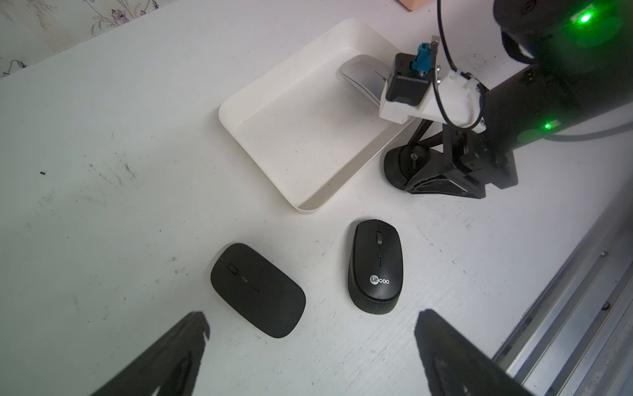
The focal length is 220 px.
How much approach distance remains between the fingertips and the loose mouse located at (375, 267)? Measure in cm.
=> It's 12.1 cm.
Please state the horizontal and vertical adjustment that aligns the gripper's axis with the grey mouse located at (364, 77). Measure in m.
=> In the tool frame, pointing the fingers straight at the grey mouse located at (364, 77) calls for a shift of 0.083 m to the right and 0.086 m up.
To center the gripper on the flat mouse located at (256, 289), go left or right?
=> It's left for the flat mouse located at (256, 289).
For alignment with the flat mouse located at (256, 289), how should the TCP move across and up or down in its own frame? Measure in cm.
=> Aligning the claw with the flat mouse located at (256, 289) in the end effector's frame takes 6.2 cm to the left and 10.6 cm down.
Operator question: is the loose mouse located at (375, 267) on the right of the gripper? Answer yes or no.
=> Yes.
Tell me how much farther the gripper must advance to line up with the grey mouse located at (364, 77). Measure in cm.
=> 33.9 cm from the fingertips.
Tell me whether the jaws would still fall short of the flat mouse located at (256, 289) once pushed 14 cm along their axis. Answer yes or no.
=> No.
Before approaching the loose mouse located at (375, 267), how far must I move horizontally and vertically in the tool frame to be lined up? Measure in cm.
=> Move 6.7 cm to the right and 8.8 cm down.
